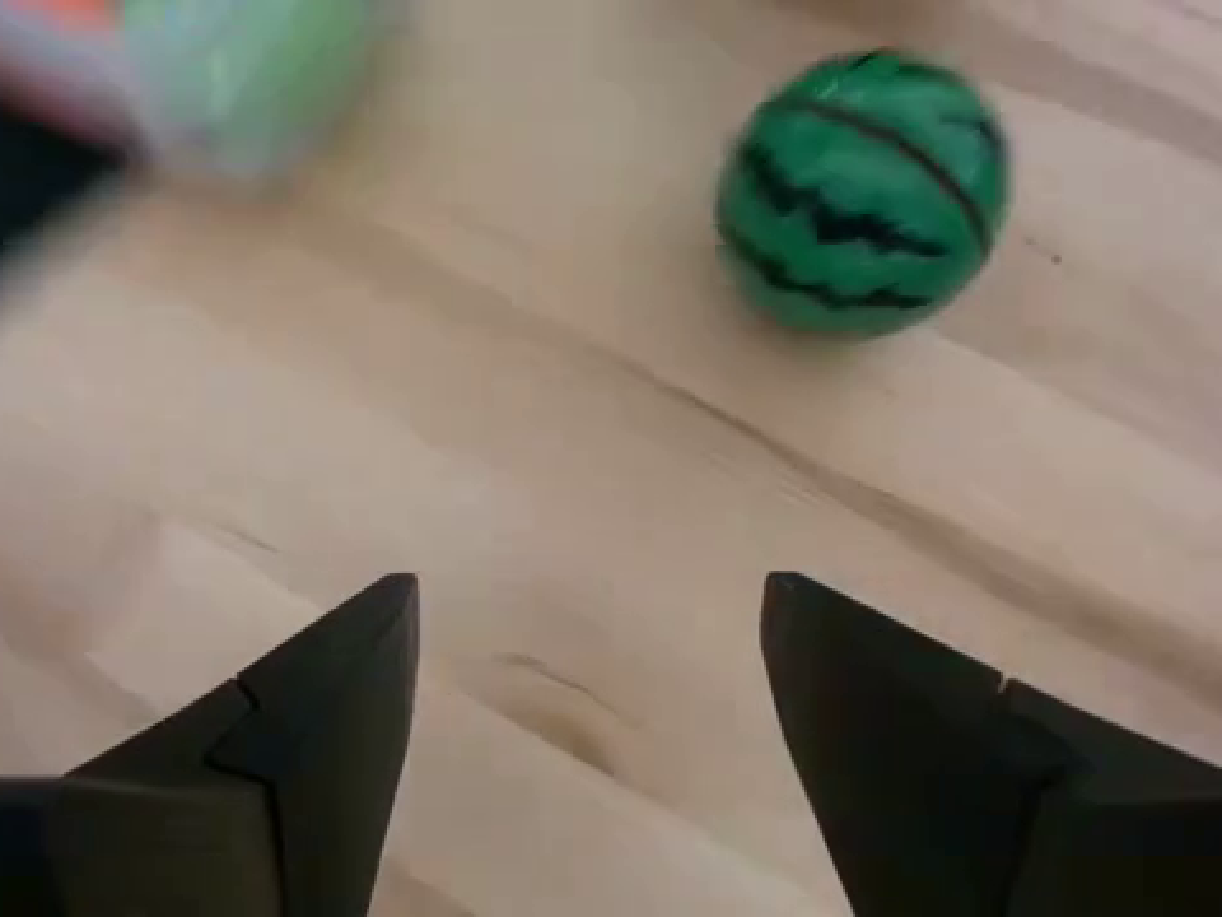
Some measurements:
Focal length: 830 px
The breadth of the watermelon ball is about 2.1 inches.
